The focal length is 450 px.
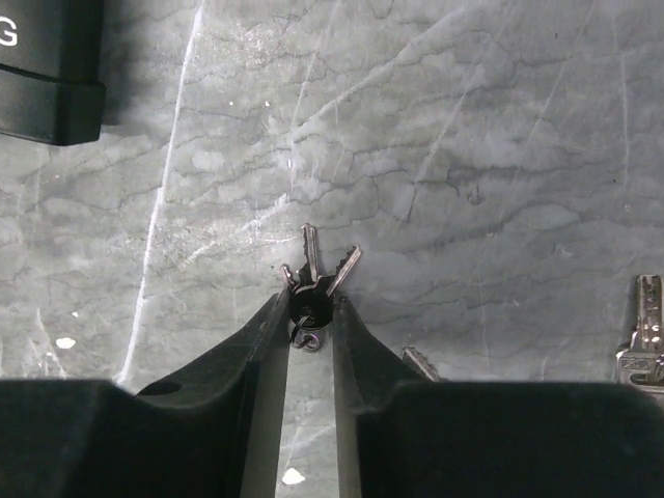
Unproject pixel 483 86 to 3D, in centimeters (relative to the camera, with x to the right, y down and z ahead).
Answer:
(4.1, -4.4, 12.2)

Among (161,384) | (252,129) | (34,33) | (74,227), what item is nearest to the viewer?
(161,384)

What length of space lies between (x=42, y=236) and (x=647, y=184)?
0.637 ft

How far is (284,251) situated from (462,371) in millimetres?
75

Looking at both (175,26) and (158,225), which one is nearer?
(175,26)

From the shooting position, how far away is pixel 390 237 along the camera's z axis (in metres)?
0.142

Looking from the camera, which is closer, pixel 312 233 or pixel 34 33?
pixel 34 33

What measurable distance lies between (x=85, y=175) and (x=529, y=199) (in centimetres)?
14.0

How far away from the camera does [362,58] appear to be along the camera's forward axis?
0.403 ft

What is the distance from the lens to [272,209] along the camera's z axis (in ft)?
0.468

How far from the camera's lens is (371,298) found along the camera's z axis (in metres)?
0.151

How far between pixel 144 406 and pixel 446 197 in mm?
112

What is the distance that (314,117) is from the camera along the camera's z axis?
0.130 m

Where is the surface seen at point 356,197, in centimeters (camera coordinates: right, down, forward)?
(0.7, -1.6, 13.8)

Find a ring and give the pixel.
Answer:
[661, 361]

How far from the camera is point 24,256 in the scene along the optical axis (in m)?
0.161

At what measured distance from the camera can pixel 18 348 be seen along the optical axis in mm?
178

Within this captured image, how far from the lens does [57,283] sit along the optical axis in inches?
6.43
